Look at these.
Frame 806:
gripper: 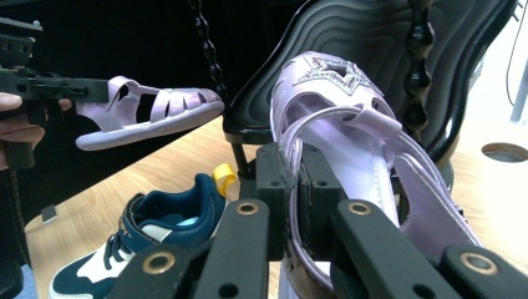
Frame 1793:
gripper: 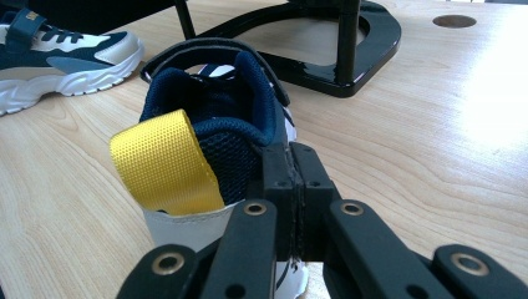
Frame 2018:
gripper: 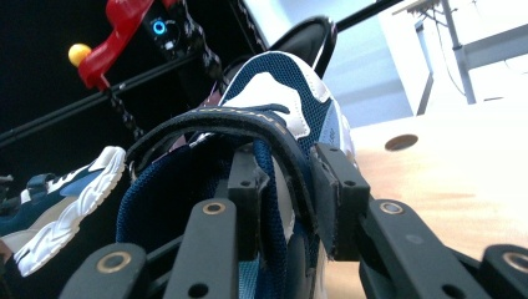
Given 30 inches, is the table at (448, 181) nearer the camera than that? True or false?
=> True.
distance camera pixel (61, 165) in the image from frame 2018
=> Pixel (61, 165) in the image from frame 2018 sits about 41.9 inches away.
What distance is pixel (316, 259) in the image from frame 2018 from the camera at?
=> Depth: 4.1 inches.
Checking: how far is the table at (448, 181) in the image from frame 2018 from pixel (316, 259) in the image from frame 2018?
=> My estimate is 10.9 inches.
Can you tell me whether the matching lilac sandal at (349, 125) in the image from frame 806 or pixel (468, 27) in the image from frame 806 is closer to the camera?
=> The matching lilac sandal at (349, 125) in the image from frame 806 is nearer.
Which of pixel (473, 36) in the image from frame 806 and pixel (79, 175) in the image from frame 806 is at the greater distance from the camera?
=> That would be pixel (79, 175) in the image from frame 806.
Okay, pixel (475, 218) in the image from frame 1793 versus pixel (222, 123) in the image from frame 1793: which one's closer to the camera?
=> That would be pixel (222, 123) in the image from frame 1793.
